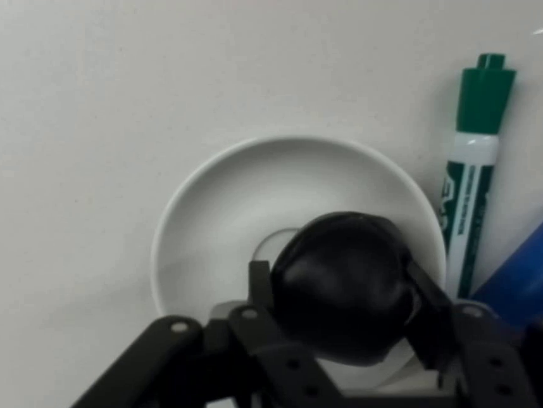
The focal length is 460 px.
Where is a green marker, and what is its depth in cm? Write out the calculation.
Position in the image: (487, 81)
Edges: (446, 283), (493, 54)
Size in pixels = sqrt((493 - 446)^2 + (283 - 54)^2) = 234 px
Real size ≈ 8.7 cm
Distance = focal length * real size / size in pixels = 460 * 8.7 / 234 = 17.1 cm
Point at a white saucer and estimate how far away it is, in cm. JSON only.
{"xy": [285, 179], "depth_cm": 18.4}
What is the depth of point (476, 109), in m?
0.168
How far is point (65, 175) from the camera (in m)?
0.200
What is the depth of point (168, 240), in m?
0.188
